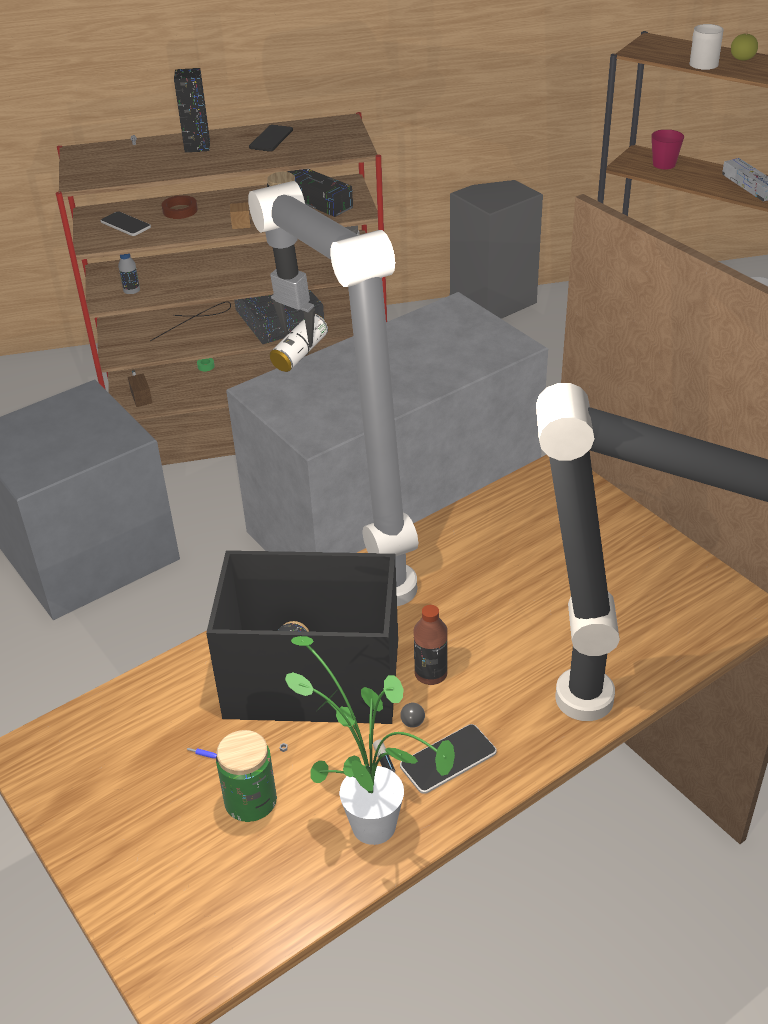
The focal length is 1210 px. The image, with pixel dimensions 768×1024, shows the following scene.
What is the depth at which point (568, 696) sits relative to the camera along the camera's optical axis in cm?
209.2

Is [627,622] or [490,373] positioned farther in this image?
[490,373]

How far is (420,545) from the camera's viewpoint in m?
2.449

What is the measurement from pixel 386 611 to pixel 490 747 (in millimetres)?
297

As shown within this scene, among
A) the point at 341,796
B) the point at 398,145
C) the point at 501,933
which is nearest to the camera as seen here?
the point at 341,796

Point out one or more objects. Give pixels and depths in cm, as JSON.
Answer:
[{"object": "bottle", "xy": [430, 647], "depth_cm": 210.3}, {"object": "jar", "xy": [246, 776], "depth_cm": 188.0}]

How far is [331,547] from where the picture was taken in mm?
3254

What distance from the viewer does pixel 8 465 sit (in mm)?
3176

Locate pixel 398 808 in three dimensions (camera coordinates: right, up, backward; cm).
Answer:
(2.3, -46.0, -187.1)

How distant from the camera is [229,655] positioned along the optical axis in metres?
2.012

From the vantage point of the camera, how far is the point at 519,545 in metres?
2.440

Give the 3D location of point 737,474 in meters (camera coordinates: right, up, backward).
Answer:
(0.506, 0.054, -1.724)

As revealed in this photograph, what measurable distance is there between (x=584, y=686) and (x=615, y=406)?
661 millimetres

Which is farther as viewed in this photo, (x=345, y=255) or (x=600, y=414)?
(x=345, y=255)

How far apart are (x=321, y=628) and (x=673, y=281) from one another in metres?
0.900

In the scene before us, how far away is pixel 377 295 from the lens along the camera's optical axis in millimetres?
1958

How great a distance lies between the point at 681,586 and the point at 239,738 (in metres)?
0.935

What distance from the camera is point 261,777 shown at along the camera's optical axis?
189.6 cm
